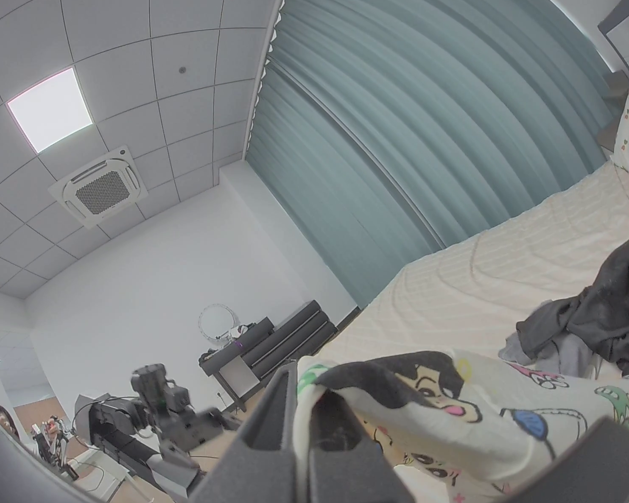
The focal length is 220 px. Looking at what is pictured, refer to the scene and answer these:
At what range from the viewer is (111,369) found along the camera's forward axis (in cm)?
192.3

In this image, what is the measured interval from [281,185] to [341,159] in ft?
3.847

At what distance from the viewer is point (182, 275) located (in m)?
2.696

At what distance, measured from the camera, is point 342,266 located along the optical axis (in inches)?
112.59

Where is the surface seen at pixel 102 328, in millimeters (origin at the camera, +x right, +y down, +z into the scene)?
(-2828, 1045, 2041)

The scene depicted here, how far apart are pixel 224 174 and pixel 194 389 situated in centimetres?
305.3

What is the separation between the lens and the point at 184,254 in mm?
2797

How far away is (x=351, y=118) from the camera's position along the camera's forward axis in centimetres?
168.6

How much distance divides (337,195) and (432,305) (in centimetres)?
162.6

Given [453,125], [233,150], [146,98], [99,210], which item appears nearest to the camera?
[453,125]

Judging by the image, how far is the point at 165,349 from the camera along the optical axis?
7.522 feet

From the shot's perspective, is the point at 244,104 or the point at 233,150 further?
the point at 233,150

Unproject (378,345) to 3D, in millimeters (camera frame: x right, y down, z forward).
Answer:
(304, 436, 965)

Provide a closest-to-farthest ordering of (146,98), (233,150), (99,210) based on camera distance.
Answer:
(146,98), (99,210), (233,150)

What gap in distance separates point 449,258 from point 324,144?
1541 mm

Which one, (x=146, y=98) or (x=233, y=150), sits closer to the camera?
(x=146, y=98)

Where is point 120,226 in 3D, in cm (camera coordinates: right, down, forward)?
(-274.7, -36.4, 239.6)

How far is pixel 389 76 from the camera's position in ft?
4.176

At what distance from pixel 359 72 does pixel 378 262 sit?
1809 millimetres

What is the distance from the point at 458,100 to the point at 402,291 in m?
1.280

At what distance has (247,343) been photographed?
2355mm

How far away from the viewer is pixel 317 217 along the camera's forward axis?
2.744m
